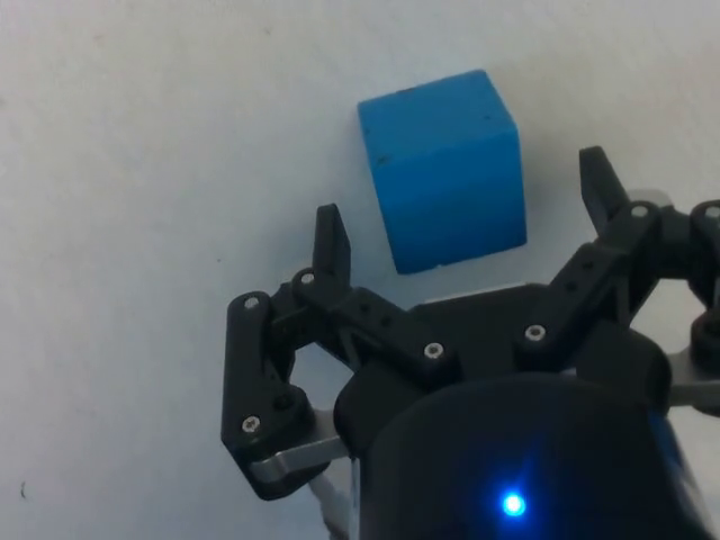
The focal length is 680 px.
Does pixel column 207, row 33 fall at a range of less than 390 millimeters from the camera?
Yes.
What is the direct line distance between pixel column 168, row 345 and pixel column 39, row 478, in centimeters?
12.4 centimeters.
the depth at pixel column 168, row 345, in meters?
0.319 meters.
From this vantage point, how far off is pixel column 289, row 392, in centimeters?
15.5 centimeters.
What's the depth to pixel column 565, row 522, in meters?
0.098 meters.
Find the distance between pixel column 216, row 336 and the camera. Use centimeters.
31.8 centimeters.
